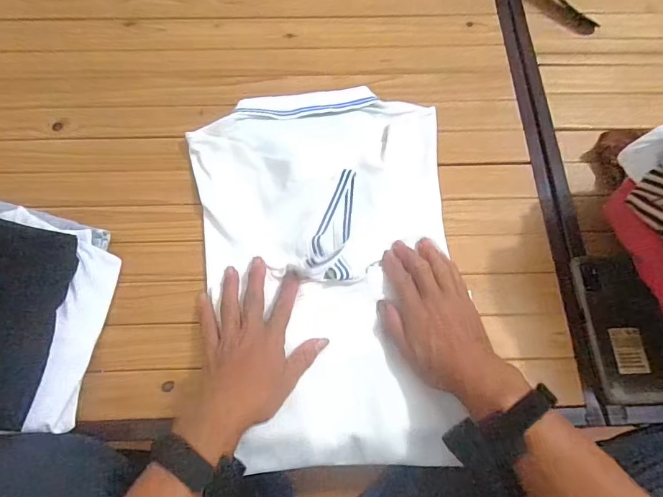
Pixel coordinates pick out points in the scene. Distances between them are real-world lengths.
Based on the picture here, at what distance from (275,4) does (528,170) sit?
1.466 feet

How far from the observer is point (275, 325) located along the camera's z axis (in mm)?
449

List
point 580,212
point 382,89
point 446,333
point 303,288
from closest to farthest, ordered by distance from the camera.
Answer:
point 446,333 < point 303,288 < point 580,212 < point 382,89

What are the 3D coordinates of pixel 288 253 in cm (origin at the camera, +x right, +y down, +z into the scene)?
(-5.0, 0.6, 50.2)

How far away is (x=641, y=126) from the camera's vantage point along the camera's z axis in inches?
22.47

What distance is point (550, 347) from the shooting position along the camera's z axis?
1.575ft

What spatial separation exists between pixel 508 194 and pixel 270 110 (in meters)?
0.325

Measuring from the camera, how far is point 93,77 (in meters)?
0.607

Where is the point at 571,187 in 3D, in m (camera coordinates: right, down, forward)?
(0.305, -0.077, 0.554)

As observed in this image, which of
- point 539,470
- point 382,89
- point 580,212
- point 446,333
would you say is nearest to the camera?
point 539,470

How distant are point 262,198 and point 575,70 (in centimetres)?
49.8

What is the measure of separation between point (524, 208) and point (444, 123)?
15.9 centimetres

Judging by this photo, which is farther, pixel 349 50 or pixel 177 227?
pixel 349 50

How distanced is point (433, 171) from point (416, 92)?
0.144 metres

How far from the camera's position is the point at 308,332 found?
0.465 m

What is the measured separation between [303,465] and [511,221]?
370 millimetres

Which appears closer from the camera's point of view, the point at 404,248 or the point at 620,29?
the point at 404,248

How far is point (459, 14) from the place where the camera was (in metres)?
0.657

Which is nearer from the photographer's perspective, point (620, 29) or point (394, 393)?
point (394, 393)

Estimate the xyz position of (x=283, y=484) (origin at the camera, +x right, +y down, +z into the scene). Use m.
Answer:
(-0.082, 0.402, 0.725)

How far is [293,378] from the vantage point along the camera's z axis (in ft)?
1.381

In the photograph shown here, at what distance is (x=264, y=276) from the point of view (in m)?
0.484

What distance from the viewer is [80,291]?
0.461 m
